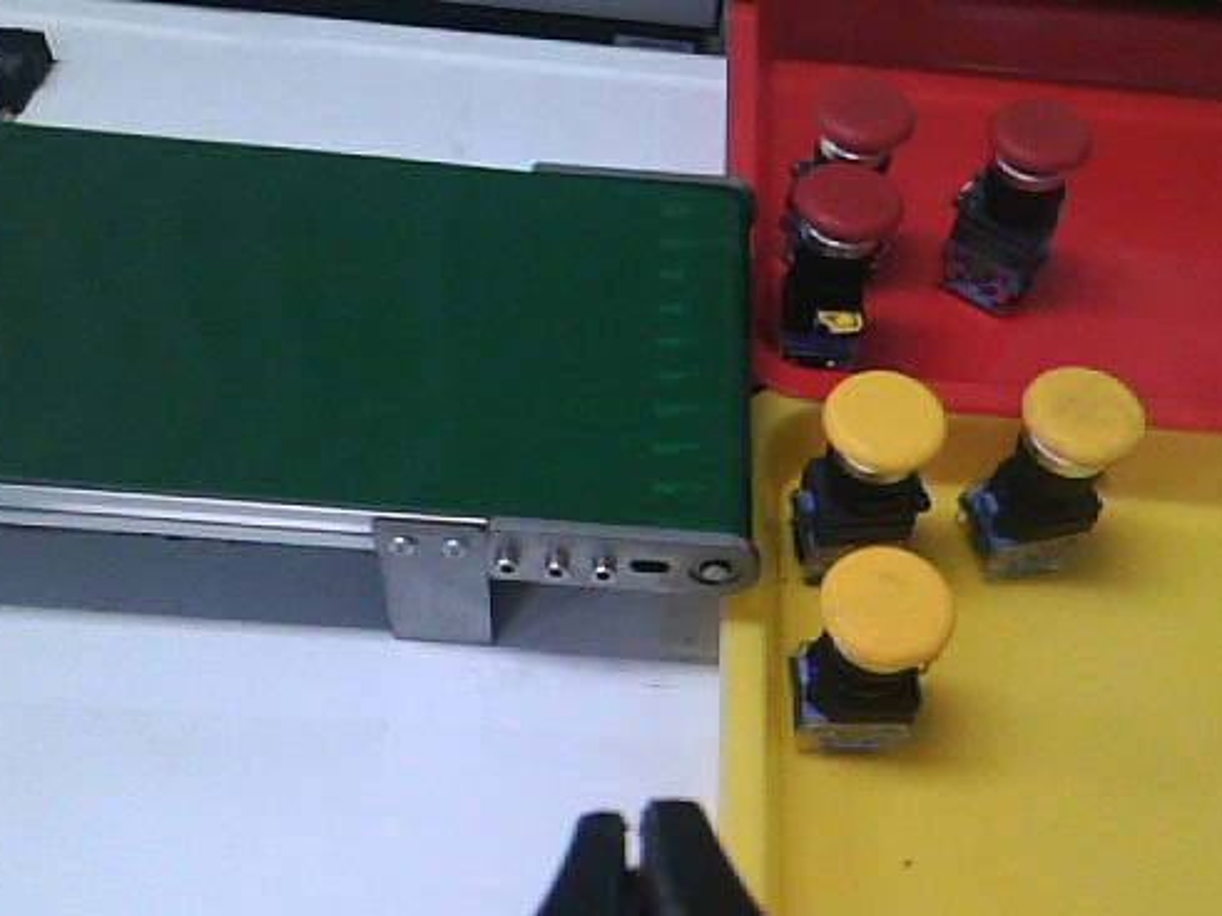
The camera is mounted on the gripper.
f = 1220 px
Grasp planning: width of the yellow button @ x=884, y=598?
3.5 cm
